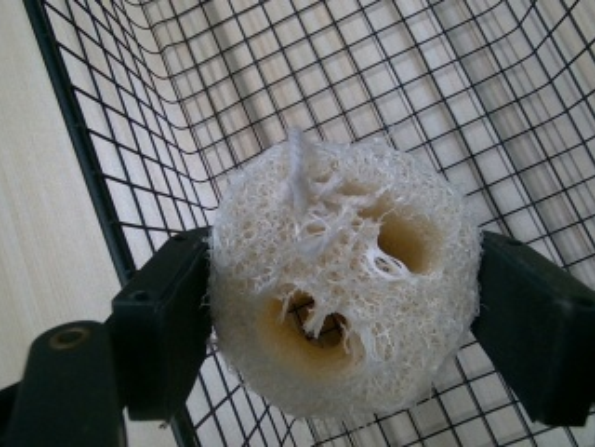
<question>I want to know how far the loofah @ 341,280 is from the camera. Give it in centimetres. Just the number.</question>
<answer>7.1</answer>
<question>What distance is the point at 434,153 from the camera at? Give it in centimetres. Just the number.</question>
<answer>16.3</answer>
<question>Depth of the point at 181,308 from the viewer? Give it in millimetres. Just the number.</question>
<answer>72</answer>
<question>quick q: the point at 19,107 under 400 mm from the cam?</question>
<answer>yes</answer>
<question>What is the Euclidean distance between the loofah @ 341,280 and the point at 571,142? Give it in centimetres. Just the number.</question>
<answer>13.7</answer>
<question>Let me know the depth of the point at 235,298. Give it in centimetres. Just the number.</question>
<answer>7.3</answer>
